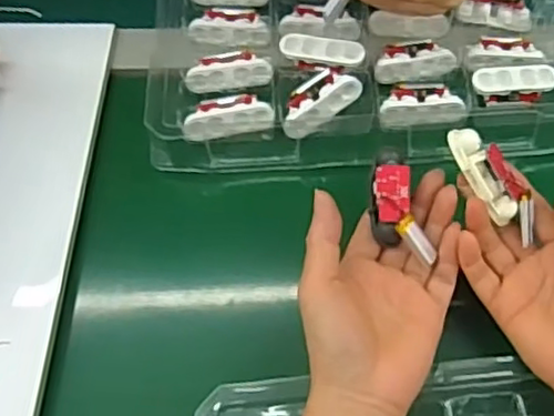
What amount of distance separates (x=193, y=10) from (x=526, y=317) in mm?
351

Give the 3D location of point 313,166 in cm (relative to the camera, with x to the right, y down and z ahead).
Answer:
(2.7, -3.0, 51.1)

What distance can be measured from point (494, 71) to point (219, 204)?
14.67 inches

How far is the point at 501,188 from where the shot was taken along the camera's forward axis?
0.412m

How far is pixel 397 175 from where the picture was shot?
43.2cm

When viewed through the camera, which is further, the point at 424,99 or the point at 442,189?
the point at 424,99

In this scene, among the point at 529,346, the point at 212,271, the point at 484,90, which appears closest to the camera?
the point at 529,346

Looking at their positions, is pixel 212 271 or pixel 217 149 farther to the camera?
pixel 212 271

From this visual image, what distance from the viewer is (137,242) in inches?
29.78

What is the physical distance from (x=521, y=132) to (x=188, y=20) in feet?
0.904

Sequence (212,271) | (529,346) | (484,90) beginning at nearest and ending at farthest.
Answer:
1. (529,346)
2. (484,90)
3. (212,271)

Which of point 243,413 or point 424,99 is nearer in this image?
point 243,413

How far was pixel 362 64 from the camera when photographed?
1.699 ft

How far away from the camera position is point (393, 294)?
0.417 m

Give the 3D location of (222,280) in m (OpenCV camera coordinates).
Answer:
(-0.058, 0.078, 0.806)

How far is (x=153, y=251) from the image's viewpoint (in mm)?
766

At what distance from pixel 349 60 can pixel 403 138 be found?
0.246ft

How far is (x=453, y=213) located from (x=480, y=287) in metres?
0.048

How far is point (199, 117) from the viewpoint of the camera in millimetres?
509

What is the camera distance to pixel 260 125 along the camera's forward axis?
0.515 metres

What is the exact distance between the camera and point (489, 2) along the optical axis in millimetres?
542

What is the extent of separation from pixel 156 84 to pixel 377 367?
25.7cm

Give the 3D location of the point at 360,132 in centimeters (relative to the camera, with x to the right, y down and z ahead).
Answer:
(6.1, -5.5, 50.8)
